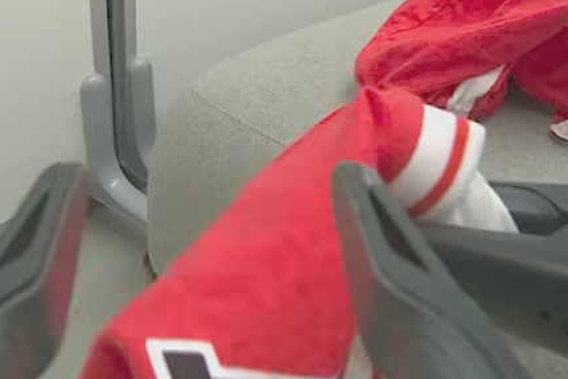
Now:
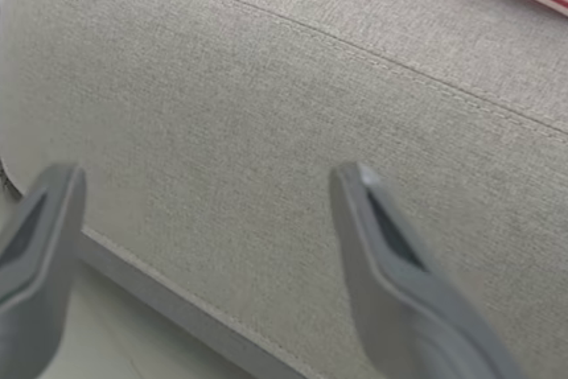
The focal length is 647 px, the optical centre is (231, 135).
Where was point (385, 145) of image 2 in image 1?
hidden
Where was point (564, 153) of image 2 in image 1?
hidden
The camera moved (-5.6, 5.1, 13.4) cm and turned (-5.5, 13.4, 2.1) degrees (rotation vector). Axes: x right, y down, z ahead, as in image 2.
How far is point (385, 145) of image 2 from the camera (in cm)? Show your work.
In image 1: hidden, so can't triangulate
Estimated depth ≈ 33.5 cm
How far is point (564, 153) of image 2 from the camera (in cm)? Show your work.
In image 1: hidden, so can't triangulate
Estimated depth ≈ 30.1 cm
